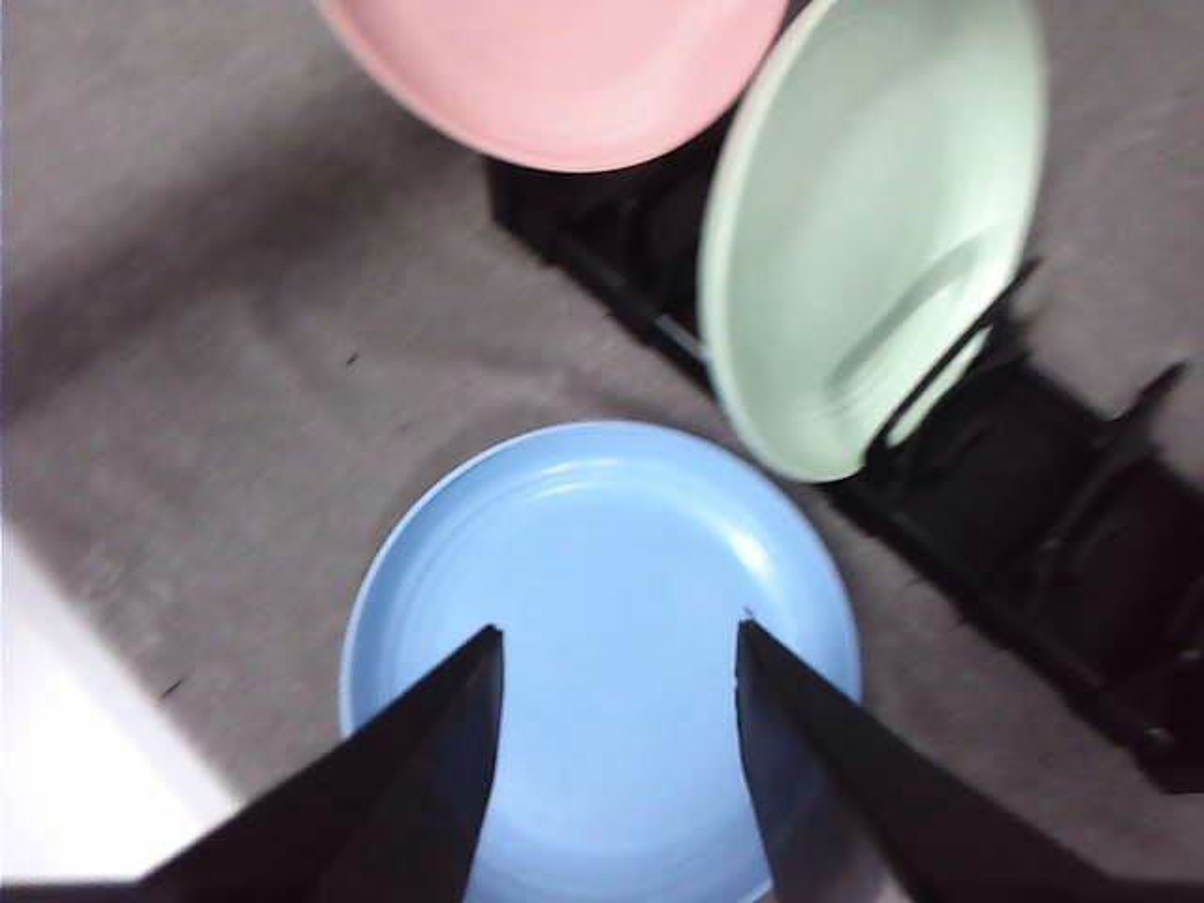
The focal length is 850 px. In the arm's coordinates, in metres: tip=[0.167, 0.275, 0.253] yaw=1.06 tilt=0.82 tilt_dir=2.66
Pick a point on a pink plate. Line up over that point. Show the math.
Pink plate: pixel (574, 85)
Spot straight below the gripper: (632, 782)
Gap right in the image ~ -0.020 m
Gap up in the image ~ 0.239 m
Image right, in the arm's axes = (cos(yaw), sin(yaw)) = (cos(1.06), sin(1.06)) = (0.489, 0.872)
Image up, in the arm's axes = (-sin(yaw), cos(yaw)) = (-0.872, 0.489)
Move = gap right * image right + gap up * image up = -0.020 * (0.489, 0.872) + 0.239 * (-0.872, 0.489) = (-0.218, 0.099) m
Target = tip + move = (0.167, 0.275) + (-0.218, 0.099) = (-0.051, 0.374) m
Distance to move = sqrt((-0.218)**2 + 0.099**2) = 0.239 m
Lined up before the move (within 0.02 m)? 0.239 >= 0.02, so no
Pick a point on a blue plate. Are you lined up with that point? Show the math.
Blue plate: pixel (616, 544)
Spot straight below the gripper: (632, 782)
Gap right in the image ~ -0.007 m
Gap up in the image ~ 0.096 m
Image right, in the arm's axes = (cos(yaw), sin(yaw)) = (cos(1.06), sin(1.06)) = (0.489, 0.872)
Image up, in the arm's axes = (-sin(yaw), cos(yaw)) = (-0.872, 0.489)
Move = gap right * image right + gap up * image up = -0.007 * (0.489, 0.872) + 0.096 * (-0.872, 0.489) = (-0.087, 0.041) m
Target = tip + move = (0.167, 0.275) + (-0.087, 0.041) = (0.080, 0.316) m
Distance to move = sqrt((-0.087)**2 + 0.041**2) = 0.096 m
Lined up (within 0.02 m)? 0.096 >= 0.02, so no
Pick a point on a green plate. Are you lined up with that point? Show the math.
Green plate: pixel (879, 174)
Spot straight below the gripper: (632, 782)
Gap right in the image ~ 0.102 m
Gap up in the image ~ 0.226 m
Image right, in the arm's axes = (cos(yaw), sin(yaw)) = (cos(1.06), sin(1.06)) = (0.489, 0.872)
Image up, in the arm's axes = (-sin(yaw), cos(yaw)) = (-0.872, 0.489)
Move = gap right * image right + gap up * image up = 0.102 * (0.489, 0.872) + 0.226 * (-0.872, 0.489) = (-0.147, 0.199) m
Target = tip + move = (0.167, 0.275) + (-0.147, 0.199) = (0.020, 0.474) m
Distance to move = sqrt((-0.147)**2 + 0.199**2) = 0.247 m
Lined up (within 0.02 m)? 0.247 >= 0.02, so no
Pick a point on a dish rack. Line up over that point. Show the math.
Dish rack: pixel (1039, 506)
Spot straight below the gripper: (632, 782)
Gap right in the image ~ 0.182 m
Gap up in the image ~ 0.117 m
Image right, in the arm's axes = (cos(yaw), sin(yaw)) = (cos(1.06), sin(1.06)) = (0.489, 0.872)
Image up, in the arm's axes = (-sin(yaw), cos(yaw)) = (-0.872, 0.489)
Move = gap right * image right + gap up * image up = 0.182 * (0.489, 0.872) + 0.117 * (-0.872, 0.489) = (-0.013, 0.216) m
Target = tip + move = (0.167, 0.275) + (-0.013, 0.216) = (0.154, 0.491) m
Distance to move = sqrt((-0.013)**2 + 0.216**2) = 0.216 m
Lined up before the move (within 0.02 m)? 0.216 >= 0.02, so no
